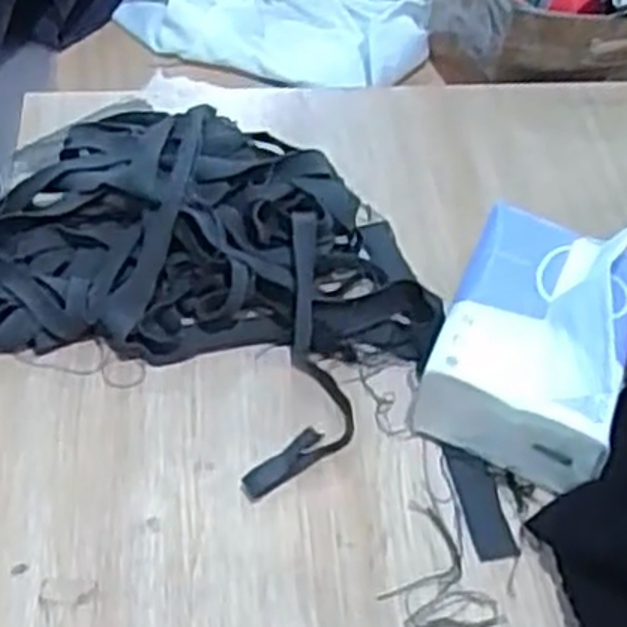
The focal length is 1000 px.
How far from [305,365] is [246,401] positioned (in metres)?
0.037

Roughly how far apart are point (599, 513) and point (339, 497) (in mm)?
116

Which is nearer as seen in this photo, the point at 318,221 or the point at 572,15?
the point at 318,221

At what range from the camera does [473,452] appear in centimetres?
50.4

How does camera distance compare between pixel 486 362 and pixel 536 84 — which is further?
pixel 536 84

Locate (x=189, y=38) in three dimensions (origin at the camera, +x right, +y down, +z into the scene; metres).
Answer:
(-0.093, -0.207, 0.728)

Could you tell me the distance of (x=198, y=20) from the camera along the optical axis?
74.2cm

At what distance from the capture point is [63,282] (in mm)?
524

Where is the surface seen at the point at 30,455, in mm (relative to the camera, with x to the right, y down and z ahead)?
(-138, 69, 491)

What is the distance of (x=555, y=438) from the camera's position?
1.544 ft

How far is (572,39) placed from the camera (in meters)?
0.664

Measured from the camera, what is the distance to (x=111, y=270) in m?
0.532

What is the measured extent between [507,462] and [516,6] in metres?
0.315

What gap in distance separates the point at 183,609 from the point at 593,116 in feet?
1.343

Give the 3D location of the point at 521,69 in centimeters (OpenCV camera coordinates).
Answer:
(14.3, -16.8, 68.4)

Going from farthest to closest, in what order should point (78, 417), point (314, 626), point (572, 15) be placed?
point (572, 15) > point (78, 417) > point (314, 626)

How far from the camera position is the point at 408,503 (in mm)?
489

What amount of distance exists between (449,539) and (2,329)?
0.802 ft

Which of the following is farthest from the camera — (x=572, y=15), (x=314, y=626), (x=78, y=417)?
(x=572, y=15)

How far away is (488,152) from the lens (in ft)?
2.100

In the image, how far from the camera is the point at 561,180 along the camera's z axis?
634 mm

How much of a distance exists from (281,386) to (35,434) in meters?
0.126

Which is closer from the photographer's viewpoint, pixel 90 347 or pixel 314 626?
pixel 314 626
